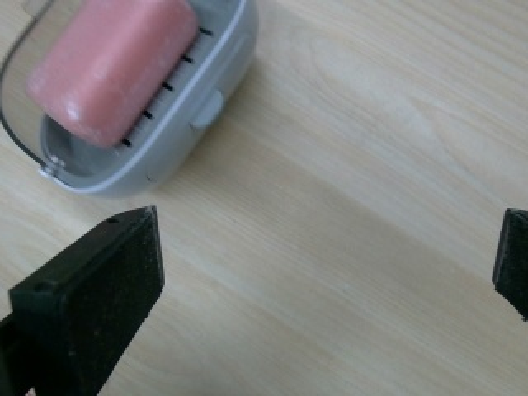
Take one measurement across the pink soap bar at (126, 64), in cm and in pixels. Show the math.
Actual size ≈ 4.6 cm
Endpoints: (70, 24), (157, 87)
Size in pixels = √((157 − 70)² + (87 − 24)²) = 107 px
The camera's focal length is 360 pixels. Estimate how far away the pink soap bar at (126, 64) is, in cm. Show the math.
Distance from the camera = focal length × actual size ÷ size in pixels = 360 × 4.6 ÷ 107 = 15.5 cm
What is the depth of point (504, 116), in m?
0.214
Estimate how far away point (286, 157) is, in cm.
21.2
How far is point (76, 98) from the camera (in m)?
0.152
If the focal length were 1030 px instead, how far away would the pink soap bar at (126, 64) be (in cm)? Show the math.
Distance from the camera = focal length × actual size ÷ size in pixels = 1030 × 4.6 ÷ 107 = 44.3 cm
